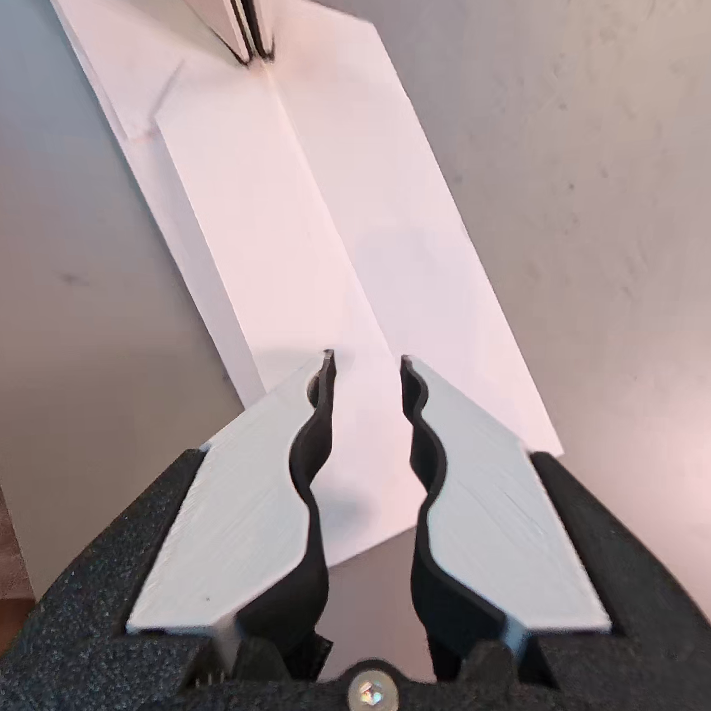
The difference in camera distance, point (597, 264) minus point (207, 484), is 3.8 in.
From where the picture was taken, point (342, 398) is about 7.0 in away.
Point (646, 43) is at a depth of 7.5 in.
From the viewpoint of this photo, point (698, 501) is 6.7 in away.
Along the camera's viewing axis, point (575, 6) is 7.6 in out.
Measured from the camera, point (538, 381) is 7.0 in away.
